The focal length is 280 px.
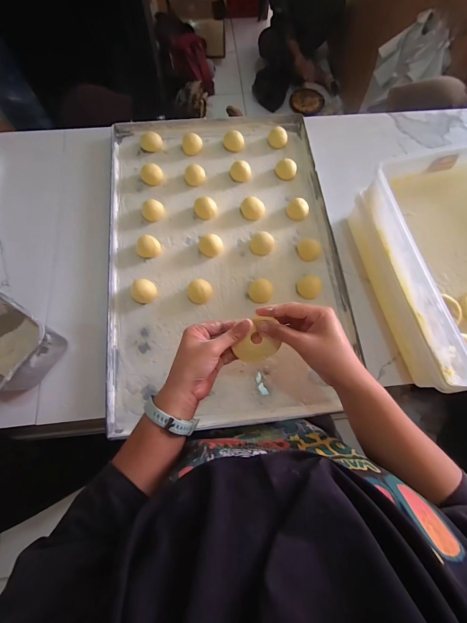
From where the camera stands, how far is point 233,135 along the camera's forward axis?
22.38 inches

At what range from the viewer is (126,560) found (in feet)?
0.57

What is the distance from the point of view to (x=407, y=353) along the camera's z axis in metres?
0.45

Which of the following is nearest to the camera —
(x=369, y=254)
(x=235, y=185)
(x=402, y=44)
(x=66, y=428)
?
(x=369, y=254)

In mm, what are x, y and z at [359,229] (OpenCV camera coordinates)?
(230, -150, 505)

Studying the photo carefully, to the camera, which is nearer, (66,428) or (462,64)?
(66,428)

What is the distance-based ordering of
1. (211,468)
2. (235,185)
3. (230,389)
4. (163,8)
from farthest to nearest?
(163,8)
(235,185)
(230,389)
(211,468)

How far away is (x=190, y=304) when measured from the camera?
1.585 feet

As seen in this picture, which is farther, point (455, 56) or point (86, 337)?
point (455, 56)

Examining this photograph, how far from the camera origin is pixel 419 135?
616 millimetres

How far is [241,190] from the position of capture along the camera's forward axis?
557mm

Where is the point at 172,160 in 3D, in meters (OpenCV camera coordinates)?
(-0.127, -0.314, 0.574)

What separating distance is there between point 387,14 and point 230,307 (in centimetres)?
179.3

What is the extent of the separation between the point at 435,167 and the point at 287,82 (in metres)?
1.63

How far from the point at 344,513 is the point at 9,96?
1849mm

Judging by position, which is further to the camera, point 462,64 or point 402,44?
point 402,44

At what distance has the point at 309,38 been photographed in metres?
1.69

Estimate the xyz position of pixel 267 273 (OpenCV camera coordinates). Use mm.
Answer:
(62, -69, 506)

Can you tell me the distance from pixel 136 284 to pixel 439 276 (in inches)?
19.22

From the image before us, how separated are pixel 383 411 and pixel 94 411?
41.4 centimetres

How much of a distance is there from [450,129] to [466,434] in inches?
40.01

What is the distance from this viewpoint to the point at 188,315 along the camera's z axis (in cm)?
47.6

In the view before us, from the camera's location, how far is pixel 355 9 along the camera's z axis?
1.46m
